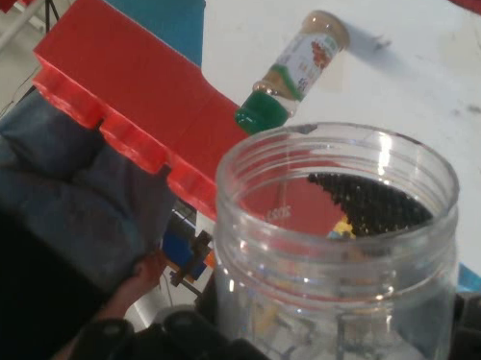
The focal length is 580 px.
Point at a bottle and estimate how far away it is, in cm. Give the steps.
Position in the image: (275, 98)
Edge pixels: (248, 133), (337, 18)
Size in the image = sqrt((337 - 248)**2 + (133 - 18)**2) = 145 px
Real size ~ 10.5 cm
Distance from the camera = focal length * real size / size in the image = 580 * 10.5 / 145 = 42.0 cm
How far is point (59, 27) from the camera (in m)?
1.002
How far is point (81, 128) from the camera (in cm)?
115.8
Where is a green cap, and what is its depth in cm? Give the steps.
Position in the image: (261, 113)
Edge pixels: (245, 130), (276, 100)
Size in the image = sqrt((276 - 245)**2 + (130 - 100)**2) = 43 px
Real size ~ 3.1 cm
Distance from the camera = focal length * real size / size in the image = 580 * 3.1 / 43 = 41.8 cm
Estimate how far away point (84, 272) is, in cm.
107.9
